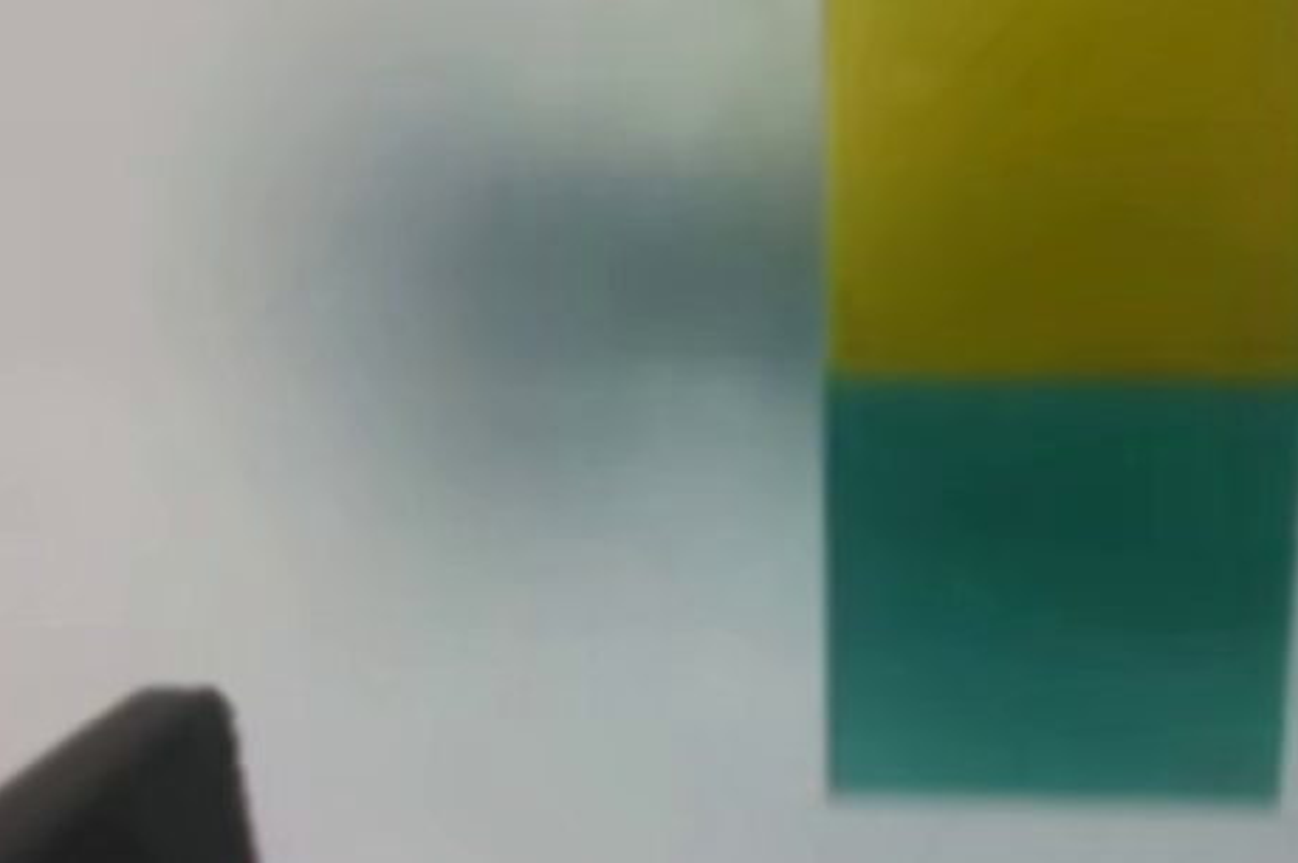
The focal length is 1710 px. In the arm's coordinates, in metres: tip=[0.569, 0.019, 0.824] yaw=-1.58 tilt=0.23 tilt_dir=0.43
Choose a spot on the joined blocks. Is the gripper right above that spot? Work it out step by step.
Joined blocks: at (1079, 345)
Spot straight below the gripper: (905, 629)
Error right in the image ≈ 0.014 m
Error up in the image ≈ 0.024 m
Image right, in the arm's axes = (cos(yaw), sin(yaw)) = (cos(-1.58), sin(-1.58)) = (-0.009, -1.000)
Image up, in the arm's axes = (-sin(yaw), cos(yaw)) = (1.000, -0.009)
Move = error right * image right + error up * image up = 0.014 * (-0.009, -1.000) + 0.024 * (1.000, -0.009) = (0.024, -0.014) m
Target = tip + move = (0.569, 0.019) + (0.024, -0.014) = (0.593, 0.005) m
Length of the move = sqrt(0.024^2 + (-0.014)^2) = 0.028 m
Lined up (within 0.02 m)? 0.028 >= 0.02, so no
